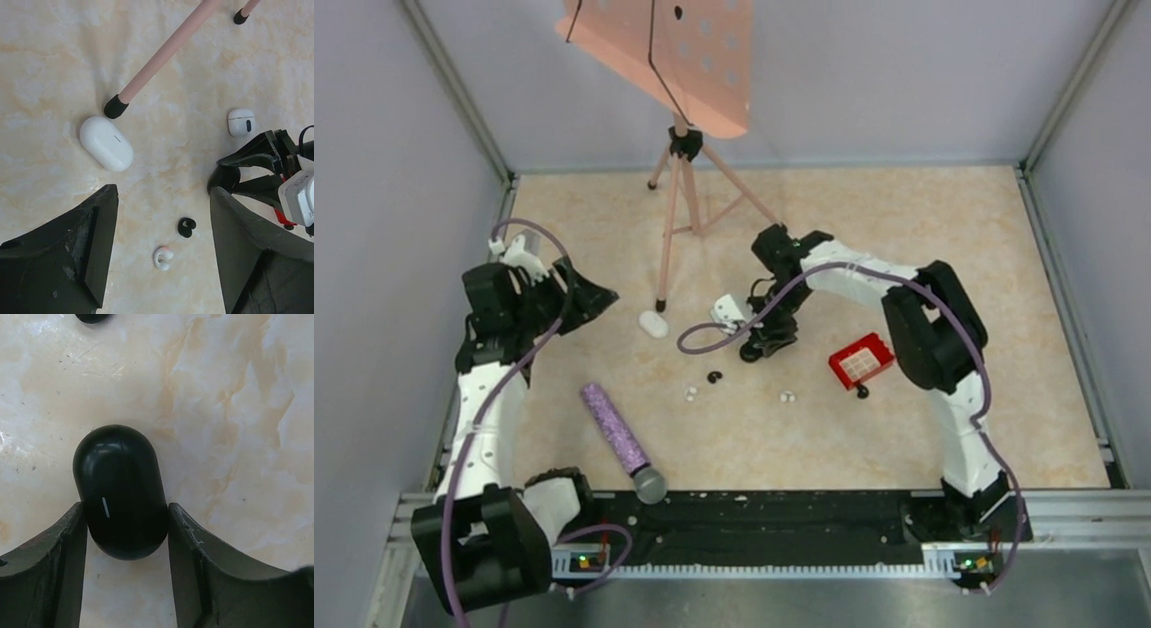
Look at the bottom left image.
Q: How wide is the black case at pixel 121,491 where the fingers would close on it?
A: 38 mm
Q: In the real world, how long is the black case at pixel 121,491?
A: 64 mm
